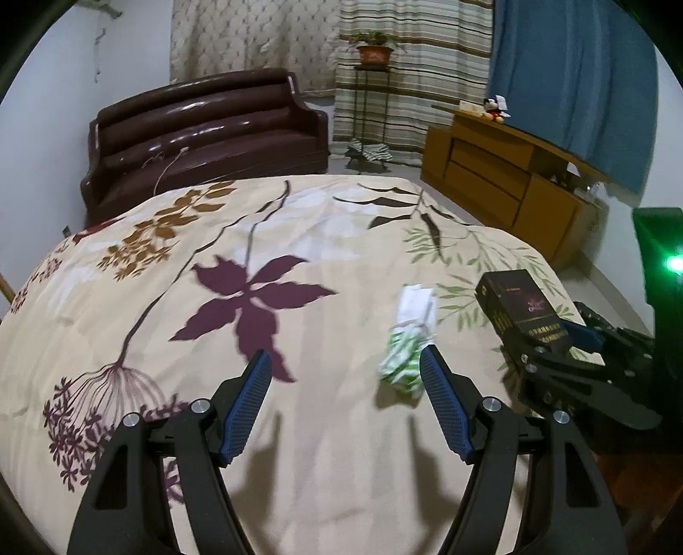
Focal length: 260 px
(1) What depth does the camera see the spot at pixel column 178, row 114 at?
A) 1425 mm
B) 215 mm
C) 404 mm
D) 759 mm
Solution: A) 1425 mm
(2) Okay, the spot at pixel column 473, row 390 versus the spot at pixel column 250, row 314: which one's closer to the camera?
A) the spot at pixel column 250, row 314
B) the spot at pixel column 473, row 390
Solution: B) the spot at pixel column 473, row 390
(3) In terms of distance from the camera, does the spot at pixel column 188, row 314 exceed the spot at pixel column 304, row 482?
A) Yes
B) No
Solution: A) Yes
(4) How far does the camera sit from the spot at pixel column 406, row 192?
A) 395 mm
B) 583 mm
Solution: A) 395 mm
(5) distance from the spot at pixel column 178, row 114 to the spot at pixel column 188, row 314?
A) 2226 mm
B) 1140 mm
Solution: A) 2226 mm
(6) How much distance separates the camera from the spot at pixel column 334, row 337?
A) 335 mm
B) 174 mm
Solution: B) 174 mm
